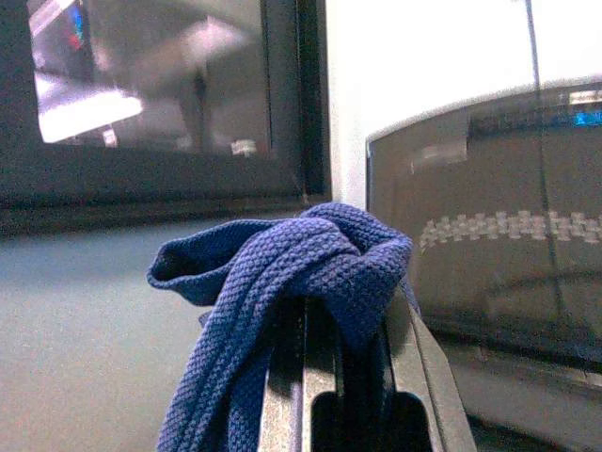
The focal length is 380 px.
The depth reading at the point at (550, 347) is 17.1 inches.
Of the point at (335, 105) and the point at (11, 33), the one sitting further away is the point at (335, 105).
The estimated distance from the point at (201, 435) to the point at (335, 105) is 30.5 inches.
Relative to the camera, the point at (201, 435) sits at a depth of 3.1 inches.
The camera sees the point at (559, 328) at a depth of 16.9 inches.
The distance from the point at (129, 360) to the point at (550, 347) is 19.3 inches.
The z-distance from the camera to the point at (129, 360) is 17.4 inches.
